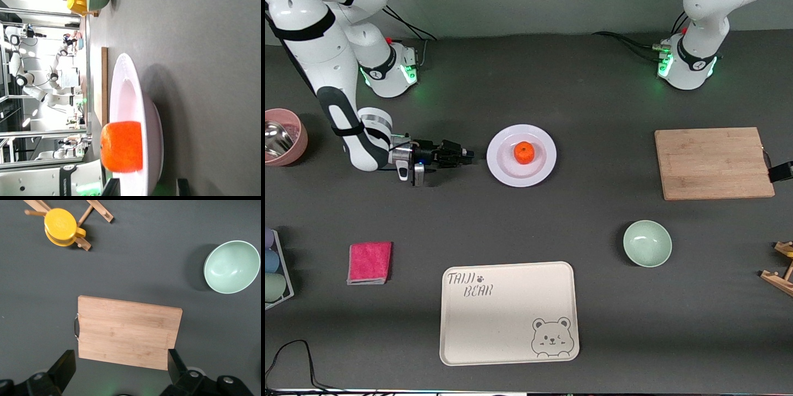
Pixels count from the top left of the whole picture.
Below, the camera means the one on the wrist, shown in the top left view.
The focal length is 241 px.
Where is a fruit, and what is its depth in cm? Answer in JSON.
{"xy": [123, 147], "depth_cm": 27.0}
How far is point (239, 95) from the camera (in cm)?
14.0
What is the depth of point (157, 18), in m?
0.271
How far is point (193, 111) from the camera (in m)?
0.194
